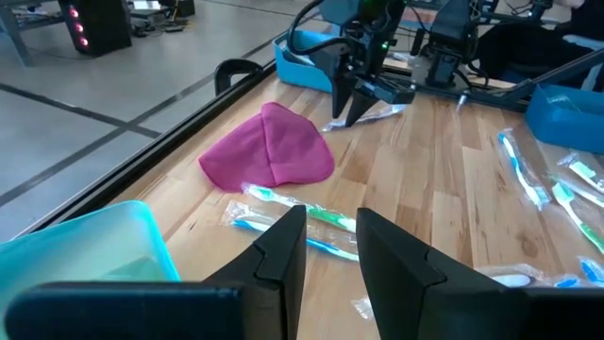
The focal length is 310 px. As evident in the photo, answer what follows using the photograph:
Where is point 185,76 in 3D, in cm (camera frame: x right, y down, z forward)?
(-114.3, -93.1, 293.7)

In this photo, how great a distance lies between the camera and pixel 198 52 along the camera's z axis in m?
3.47

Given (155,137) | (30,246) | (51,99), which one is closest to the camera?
(30,246)

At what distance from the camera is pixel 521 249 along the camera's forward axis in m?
0.35

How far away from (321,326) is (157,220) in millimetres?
210

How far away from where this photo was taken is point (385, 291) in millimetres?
79

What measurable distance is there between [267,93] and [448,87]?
0.40 meters

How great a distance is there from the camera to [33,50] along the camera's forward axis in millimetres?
3102

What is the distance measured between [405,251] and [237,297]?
0.161ft

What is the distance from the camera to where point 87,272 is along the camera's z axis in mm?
275

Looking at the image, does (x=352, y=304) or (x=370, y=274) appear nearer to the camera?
(x=370, y=274)

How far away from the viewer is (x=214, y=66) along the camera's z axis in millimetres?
3164

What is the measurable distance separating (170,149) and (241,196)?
141 millimetres

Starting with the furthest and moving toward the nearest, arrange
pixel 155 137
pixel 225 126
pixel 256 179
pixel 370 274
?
pixel 155 137
pixel 225 126
pixel 256 179
pixel 370 274

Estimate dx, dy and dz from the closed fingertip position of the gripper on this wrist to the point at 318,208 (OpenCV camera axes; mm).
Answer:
(7, 23, 251)

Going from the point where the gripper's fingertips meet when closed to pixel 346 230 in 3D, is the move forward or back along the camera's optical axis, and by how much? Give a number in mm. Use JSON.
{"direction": "forward", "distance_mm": 240}

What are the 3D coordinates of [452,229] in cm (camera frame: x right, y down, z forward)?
(17.9, 6.8, 36.5)

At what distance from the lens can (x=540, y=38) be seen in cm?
146.1

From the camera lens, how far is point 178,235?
326 mm

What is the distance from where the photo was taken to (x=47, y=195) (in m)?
1.58

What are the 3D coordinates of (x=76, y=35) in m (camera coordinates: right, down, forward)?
(-2.280, -1.377, 3.034)

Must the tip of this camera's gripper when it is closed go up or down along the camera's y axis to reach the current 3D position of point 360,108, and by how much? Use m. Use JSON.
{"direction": "up", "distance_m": 0.119}

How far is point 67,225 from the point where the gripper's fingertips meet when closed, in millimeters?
243

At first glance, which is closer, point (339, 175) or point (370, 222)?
point (370, 222)

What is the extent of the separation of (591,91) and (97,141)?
2.37 meters

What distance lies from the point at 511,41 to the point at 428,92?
1232mm

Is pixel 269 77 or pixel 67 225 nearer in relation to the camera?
pixel 67 225
